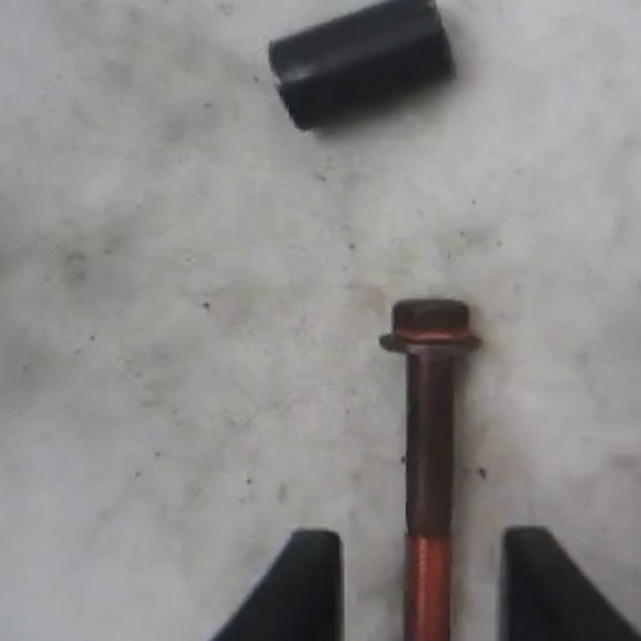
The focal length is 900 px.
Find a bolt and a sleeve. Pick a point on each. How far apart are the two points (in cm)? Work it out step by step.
Bolt: pixel (425, 441), depth ~ 17.9 cm
Sleeve: pixel (362, 56), depth ~ 17.2 cm
Difference across the image ~ 7.5 cm
Depth difference = 17.9 - 17.2 = 0.7 cm
Total distance = sqrt(difference across the image**2 + depth difference**2) = sqrt(7.5**2 + 0.7**2) = 7.5 cm
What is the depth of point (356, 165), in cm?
18.8
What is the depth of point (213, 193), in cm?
19.2
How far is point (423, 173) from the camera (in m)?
0.19
